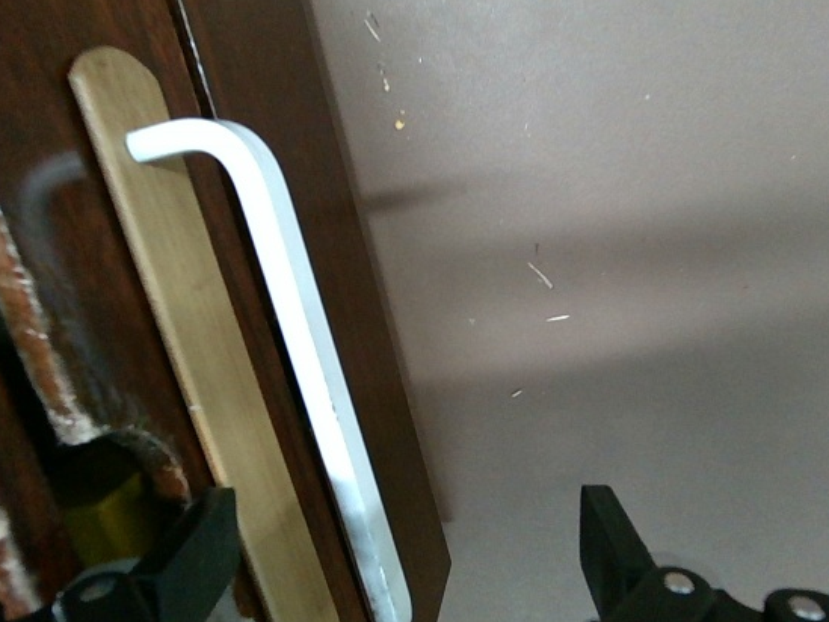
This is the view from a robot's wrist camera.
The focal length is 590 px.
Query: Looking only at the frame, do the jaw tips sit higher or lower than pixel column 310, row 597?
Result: higher
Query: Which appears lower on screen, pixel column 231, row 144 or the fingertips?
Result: the fingertips
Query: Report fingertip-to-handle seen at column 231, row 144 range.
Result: about 0.107 metres
